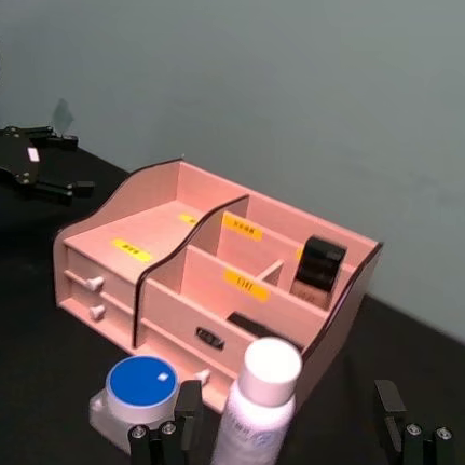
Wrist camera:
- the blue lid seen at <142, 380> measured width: 5.2 centimeters
